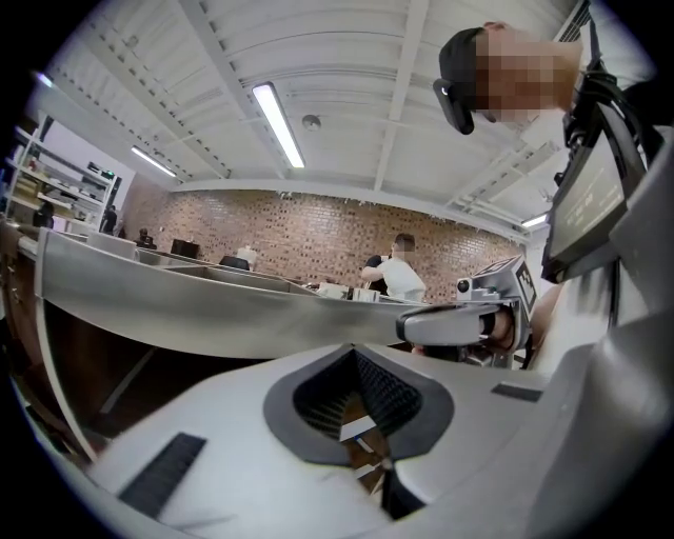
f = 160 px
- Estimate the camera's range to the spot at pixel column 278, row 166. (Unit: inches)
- 87.0 inches
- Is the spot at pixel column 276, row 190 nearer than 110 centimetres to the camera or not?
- No
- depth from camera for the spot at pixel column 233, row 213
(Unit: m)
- 2.422 metres
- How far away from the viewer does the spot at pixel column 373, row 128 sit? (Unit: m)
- 1.499 metres
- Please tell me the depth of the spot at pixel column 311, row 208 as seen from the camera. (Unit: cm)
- 244.4 centimetres
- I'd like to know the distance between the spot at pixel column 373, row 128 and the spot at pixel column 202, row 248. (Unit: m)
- 3.300 metres
